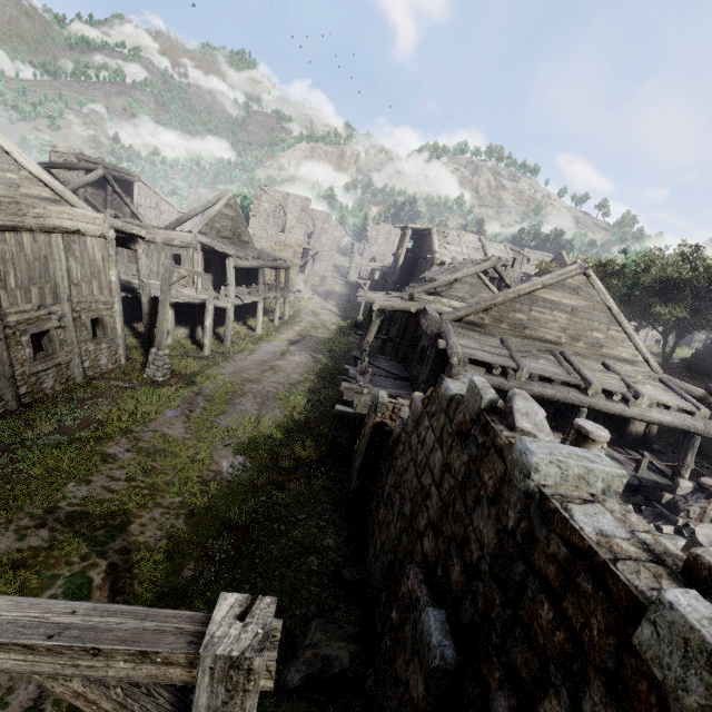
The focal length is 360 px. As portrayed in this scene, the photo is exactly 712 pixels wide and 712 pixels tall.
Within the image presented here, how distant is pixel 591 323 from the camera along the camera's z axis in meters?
13.2

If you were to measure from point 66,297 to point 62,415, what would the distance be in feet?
13.0

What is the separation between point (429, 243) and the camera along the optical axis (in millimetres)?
32875

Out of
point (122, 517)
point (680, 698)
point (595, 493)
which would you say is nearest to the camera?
point (680, 698)

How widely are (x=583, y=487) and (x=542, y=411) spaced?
1315 millimetres

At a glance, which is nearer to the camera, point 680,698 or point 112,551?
point 680,698

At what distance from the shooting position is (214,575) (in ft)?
22.9

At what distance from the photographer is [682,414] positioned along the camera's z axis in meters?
11.8

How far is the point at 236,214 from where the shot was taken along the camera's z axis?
24562 mm

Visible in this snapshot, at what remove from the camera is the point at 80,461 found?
8.88 meters

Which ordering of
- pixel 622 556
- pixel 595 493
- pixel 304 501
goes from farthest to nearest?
pixel 304 501, pixel 595 493, pixel 622 556

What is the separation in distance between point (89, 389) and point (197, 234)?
11.2 meters

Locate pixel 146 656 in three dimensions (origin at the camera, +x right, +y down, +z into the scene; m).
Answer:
(-0.92, 1.32, 1.56)

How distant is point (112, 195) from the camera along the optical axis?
1495 inches

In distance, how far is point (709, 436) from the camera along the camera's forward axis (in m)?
11.7

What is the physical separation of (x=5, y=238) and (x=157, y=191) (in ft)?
120

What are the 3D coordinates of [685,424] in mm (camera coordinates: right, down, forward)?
(10793, 2239, 11648)

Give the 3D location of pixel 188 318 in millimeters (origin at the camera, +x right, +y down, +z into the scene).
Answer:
(-9921, -2208, 21094)

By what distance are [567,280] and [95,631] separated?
1476 cm

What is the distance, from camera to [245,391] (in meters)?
15.3

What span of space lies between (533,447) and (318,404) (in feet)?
44.7

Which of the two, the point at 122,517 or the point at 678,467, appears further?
the point at 678,467

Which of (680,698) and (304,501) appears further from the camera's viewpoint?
(304,501)
